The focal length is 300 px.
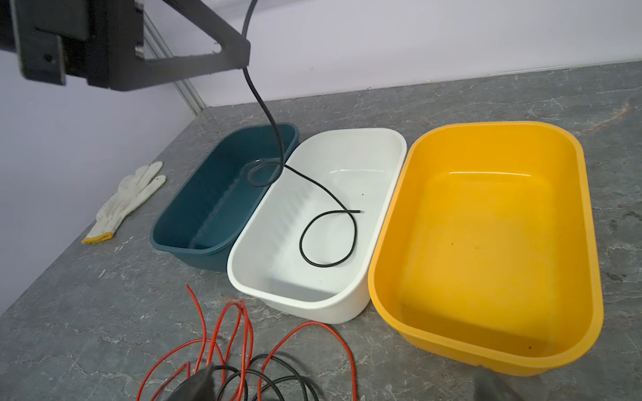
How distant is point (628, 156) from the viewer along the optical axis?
0.310 metres

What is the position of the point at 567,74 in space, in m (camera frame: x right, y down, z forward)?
(0.376, -0.179, 0.433)

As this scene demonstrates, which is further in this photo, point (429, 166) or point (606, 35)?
point (606, 35)

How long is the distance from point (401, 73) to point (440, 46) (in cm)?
8.5

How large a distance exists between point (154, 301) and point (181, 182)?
0.269m

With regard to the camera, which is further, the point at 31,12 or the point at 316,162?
the point at 316,162

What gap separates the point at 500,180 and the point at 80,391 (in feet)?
1.837

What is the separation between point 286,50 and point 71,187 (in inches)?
20.64

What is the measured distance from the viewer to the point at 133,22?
16.1 centimetres

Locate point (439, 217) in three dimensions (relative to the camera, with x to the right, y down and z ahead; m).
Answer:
(0.141, 0.019, 0.341)

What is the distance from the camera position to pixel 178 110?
0.878 meters

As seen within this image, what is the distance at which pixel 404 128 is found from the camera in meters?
0.487

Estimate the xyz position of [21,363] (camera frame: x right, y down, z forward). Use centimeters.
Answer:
(-42.2, 21.8, 44.5)

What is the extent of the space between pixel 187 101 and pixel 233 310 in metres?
0.707

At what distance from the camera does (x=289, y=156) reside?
17.01 inches

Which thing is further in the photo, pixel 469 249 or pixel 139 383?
pixel 139 383

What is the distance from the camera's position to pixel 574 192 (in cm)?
25.0

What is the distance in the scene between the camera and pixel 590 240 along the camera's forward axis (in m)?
0.205

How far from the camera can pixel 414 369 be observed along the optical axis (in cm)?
25.1

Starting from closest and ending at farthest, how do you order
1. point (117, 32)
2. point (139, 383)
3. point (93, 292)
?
point (117, 32) < point (139, 383) < point (93, 292)

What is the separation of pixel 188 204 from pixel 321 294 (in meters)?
0.268

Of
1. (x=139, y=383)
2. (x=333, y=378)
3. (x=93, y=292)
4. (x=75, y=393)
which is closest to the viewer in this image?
(x=333, y=378)

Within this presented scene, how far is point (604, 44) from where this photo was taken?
0.437 meters
